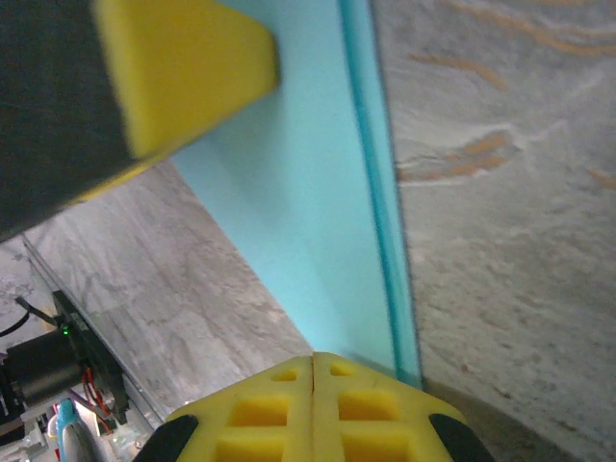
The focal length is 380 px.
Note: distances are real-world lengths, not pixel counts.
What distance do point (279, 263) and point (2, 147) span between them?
7.1 centimetres

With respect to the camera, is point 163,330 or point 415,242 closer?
point 415,242

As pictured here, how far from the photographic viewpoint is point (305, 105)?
90 mm

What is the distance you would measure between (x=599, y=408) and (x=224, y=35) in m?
0.098

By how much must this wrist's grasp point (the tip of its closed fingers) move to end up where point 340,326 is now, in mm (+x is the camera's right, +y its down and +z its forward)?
(7, -9, 9)

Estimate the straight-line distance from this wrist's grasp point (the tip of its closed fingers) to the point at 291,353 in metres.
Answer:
0.032

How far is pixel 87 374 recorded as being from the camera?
0.376 metres

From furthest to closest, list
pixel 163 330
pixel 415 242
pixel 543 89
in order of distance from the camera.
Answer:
1. pixel 163 330
2. pixel 415 242
3. pixel 543 89

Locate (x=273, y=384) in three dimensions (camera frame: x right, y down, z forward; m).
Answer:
(-0.007, 0.030, 0.075)

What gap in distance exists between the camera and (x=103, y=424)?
0.370 metres

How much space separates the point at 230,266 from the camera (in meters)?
0.137

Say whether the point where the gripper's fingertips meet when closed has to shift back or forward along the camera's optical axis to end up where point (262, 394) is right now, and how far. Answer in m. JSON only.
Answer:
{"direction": "back", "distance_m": 0.022}

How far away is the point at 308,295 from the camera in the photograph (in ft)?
0.355

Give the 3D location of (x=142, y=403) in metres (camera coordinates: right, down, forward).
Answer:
(-0.136, 0.141, 0.304)

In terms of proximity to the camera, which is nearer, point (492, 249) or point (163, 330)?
point (492, 249)

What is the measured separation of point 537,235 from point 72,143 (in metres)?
0.084

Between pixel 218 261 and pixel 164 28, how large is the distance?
88 mm

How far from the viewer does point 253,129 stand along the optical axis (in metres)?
0.106

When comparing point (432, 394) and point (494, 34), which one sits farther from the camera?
point (432, 394)

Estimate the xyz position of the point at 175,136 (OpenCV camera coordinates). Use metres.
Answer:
(-0.027, -0.019, 0.075)

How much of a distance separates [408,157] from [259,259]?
0.211 feet

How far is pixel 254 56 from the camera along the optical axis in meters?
0.085

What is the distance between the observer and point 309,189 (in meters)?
0.096

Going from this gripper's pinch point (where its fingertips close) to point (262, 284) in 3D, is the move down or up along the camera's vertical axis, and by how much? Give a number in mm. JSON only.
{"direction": "up", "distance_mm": 18}

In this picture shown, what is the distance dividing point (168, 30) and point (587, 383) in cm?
9.7

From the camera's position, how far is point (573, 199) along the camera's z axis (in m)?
0.056

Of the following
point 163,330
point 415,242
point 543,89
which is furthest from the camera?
point 163,330
